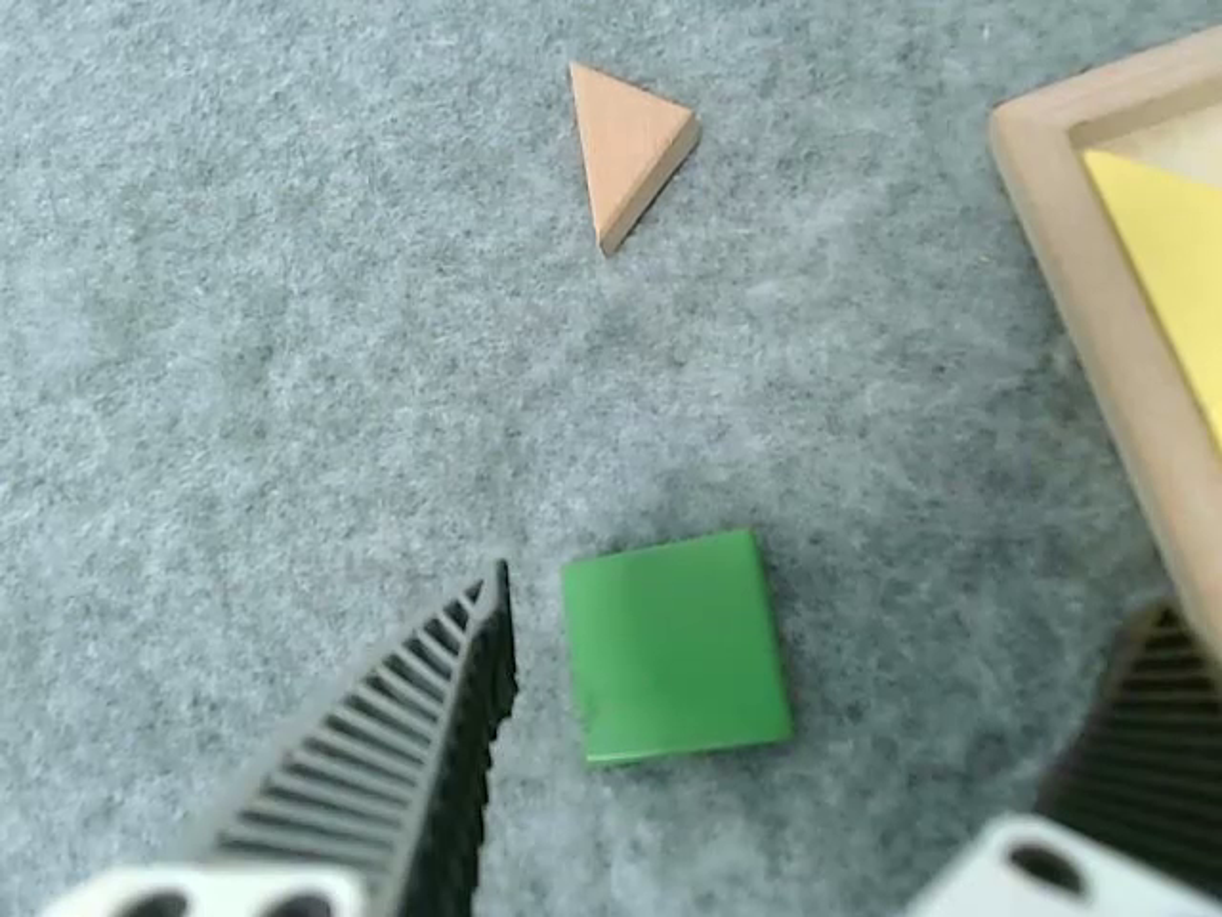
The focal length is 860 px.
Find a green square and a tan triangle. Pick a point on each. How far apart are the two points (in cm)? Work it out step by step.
Green square: pixel (674, 644), depth ≈ 14.5 cm
Tan triangle: pixel (631, 138), depth ≈ 17.8 cm
Offset in the image plane ≈ 9.8 cm
Depth offset = 17.8 − 14.5 = 3.3 cm
Straight-line distance = √(offset in the image plane² + depth offset²) = √(9.8² + 3.3²) = 10.3 cm
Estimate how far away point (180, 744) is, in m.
0.18
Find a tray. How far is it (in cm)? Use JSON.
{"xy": [1081, 268], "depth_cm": 14.0}
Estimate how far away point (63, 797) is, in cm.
18.4
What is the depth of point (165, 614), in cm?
18.8
